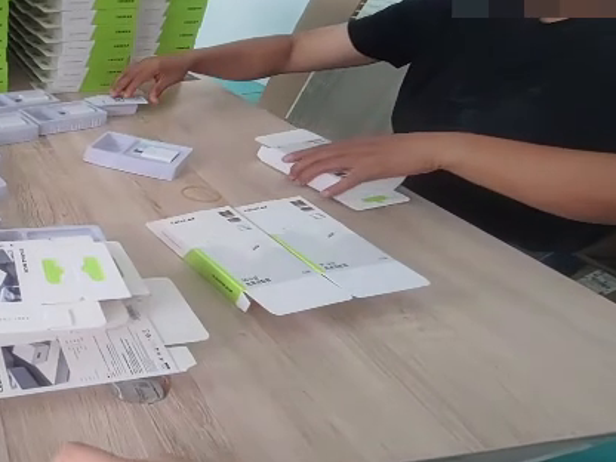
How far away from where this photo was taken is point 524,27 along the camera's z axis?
0.89m

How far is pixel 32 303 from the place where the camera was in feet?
0.97

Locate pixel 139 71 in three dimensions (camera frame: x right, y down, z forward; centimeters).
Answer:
(-25.1, -37.7, 83.0)

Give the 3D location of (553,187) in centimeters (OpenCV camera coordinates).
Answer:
(22.2, -5.7, 73.3)

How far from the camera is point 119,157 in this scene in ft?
2.17

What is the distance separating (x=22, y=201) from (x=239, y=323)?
321 mm

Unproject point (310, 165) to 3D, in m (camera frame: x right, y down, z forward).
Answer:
(0.004, -0.117, 0.745)

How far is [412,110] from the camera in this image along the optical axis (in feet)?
3.54

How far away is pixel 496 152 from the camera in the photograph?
0.74 metres

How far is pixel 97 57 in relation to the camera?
0.87m

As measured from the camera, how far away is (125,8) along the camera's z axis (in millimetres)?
850

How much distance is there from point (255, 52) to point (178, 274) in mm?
699

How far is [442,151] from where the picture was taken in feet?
2.42

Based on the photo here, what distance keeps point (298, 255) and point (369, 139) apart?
11.26 inches

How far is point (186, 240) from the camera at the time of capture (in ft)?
1.72
